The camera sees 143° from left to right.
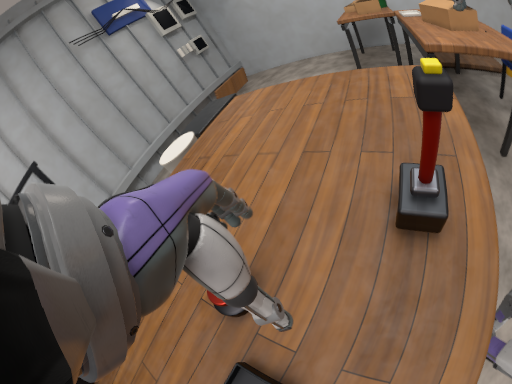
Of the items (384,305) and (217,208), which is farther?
(384,305)

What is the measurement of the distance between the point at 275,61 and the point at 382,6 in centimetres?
287.3

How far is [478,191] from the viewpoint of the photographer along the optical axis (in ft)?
0.743

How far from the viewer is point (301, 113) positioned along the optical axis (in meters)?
0.674

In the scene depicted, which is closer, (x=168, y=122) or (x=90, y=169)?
(x=90, y=169)

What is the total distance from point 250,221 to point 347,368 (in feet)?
1.206

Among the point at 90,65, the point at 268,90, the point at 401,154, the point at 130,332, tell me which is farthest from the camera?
the point at 90,65

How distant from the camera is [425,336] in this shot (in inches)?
6.62

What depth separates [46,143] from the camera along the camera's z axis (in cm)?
179.9

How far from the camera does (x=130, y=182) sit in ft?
9.437

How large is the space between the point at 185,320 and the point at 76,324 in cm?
47.8

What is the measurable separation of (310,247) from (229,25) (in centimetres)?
522.7

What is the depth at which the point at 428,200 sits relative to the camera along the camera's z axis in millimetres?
238

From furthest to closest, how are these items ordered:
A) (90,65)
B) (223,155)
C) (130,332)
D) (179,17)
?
(179,17), (90,65), (223,155), (130,332)

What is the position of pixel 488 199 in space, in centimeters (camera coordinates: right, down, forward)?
(43.7, 1.4, 20.5)

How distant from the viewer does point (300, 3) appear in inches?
106.25

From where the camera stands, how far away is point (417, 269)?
0.237 metres

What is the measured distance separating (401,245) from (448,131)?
13.17 inches

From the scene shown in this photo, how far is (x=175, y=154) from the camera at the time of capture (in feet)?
3.896

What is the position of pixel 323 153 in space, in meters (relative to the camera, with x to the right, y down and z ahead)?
(0.173, -0.099, 0.501)

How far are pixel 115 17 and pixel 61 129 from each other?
7.052 ft

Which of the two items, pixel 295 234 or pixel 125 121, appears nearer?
pixel 295 234

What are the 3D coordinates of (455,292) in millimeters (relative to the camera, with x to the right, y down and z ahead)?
(301, 151, 177)
